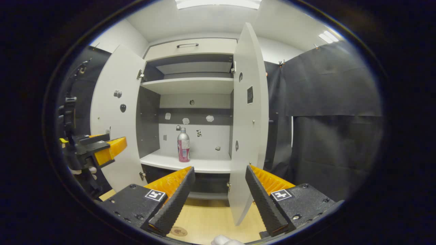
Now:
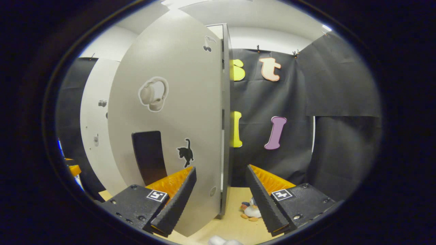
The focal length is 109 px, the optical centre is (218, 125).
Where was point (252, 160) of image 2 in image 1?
hidden
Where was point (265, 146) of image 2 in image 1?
hidden
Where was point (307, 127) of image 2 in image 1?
[286, 125]
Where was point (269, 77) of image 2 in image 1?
hidden
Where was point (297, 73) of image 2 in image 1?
[280, 80]
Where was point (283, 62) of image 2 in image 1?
[269, 70]
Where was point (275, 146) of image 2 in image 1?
hidden
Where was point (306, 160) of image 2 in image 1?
[288, 153]
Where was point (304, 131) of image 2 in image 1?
[284, 129]
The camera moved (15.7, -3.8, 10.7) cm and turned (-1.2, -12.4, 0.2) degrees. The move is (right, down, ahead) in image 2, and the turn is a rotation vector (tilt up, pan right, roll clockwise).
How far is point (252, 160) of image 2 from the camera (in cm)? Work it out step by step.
In image 1: hidden, so can't triangulate
Depth by eye ≈ 78.1 cm
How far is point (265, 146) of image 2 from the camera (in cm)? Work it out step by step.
In image 1: hidden, so can't triangulate
Depth by eye ≈ 75.6 cm
